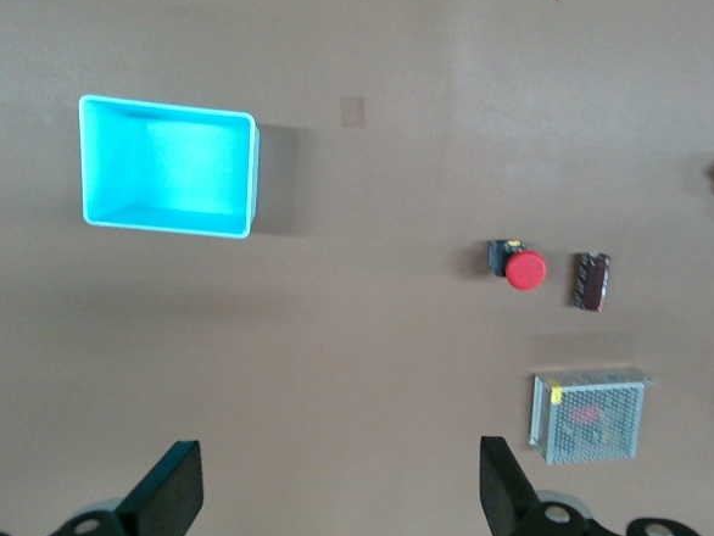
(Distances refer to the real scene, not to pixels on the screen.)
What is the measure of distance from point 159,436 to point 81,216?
25.8 cm

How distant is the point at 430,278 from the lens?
0.52 meters

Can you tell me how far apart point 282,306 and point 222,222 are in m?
0.11

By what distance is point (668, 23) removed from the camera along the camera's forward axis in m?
0.46

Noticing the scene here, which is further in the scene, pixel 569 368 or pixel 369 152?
pixel 569 368

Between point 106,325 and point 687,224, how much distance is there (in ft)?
2.12

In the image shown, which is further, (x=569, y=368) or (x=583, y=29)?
(x=569, y=368)

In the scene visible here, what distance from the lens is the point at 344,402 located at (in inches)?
21.45

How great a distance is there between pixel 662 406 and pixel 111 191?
665 millimetres

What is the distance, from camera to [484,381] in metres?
0.55

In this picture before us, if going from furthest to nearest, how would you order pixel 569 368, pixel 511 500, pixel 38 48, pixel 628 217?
1. pixel 569 368
2. pixel 628 217
3. pixel 38 48
4. pixel 511 500

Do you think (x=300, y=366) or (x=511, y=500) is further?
(x=300, y=366)

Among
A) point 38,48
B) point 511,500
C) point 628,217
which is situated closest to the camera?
point 511,500

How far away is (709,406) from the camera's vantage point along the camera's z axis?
56.8 cm

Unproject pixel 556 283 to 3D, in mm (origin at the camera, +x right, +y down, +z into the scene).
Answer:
(224, 17, 522)

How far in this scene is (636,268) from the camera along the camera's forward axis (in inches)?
20.55

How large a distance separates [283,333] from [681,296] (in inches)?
18.11

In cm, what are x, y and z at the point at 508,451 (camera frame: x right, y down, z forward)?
(4.3, 5.2, 13.2)

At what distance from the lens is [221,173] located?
0.48 metres

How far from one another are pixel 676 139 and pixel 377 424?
456 mm

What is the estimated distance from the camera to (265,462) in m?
0.56

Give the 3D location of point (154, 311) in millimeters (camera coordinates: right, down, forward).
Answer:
(-216, 46, 509)

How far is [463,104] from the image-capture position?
47.3 centimetres
